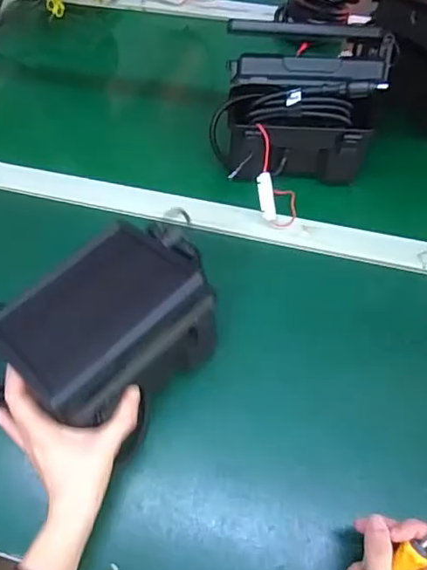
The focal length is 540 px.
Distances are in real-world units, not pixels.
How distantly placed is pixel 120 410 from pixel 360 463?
238mm

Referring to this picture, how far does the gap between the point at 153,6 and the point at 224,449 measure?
75.1 cm

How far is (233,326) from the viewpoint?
0.58 metres

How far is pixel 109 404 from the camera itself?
45.2 cm

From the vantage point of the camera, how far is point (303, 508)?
506 millimetres

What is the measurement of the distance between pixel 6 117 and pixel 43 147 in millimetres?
97

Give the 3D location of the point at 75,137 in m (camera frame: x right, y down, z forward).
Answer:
(-0.294, -0.313, 1.114)

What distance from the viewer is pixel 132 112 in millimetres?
1091

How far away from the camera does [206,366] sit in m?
0.56

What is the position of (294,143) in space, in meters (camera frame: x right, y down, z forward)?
(0.097, -0.173, 0.670)

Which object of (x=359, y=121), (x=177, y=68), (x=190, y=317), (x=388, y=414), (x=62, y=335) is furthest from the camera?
(x=177, y=68)

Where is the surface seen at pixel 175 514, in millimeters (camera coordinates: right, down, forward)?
(-36, 213, 498)

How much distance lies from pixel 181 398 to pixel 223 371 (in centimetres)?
5.3

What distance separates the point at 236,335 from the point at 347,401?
13.0 centimetres

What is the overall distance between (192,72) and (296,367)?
701mm

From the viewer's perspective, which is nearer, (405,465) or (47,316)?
(47,316)

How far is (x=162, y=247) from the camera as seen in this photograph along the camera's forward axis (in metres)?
0.48

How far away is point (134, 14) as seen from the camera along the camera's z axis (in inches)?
37.24

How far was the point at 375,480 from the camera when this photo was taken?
0.52 meters

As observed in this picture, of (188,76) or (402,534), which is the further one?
(188,76)

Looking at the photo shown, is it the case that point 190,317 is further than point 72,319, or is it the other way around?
point 190,317

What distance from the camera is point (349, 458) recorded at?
53.4 centimetres

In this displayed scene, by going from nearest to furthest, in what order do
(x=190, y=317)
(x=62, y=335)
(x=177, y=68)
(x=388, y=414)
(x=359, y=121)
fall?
(x=62, y=335)
(x=190, y=317)
(x=388, y=414)
(x=359, y=121)
(x=177, y=68)
